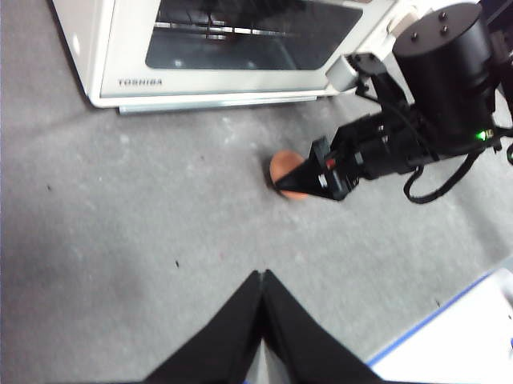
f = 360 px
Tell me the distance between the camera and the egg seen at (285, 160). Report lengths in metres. 0.431 meters
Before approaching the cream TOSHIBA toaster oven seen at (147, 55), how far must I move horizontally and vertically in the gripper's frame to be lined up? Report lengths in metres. left by 0.099 meters / up by 0.071 meters
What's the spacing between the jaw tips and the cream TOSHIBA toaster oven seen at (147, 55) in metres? 0.257 meters
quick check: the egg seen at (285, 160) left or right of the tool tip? right
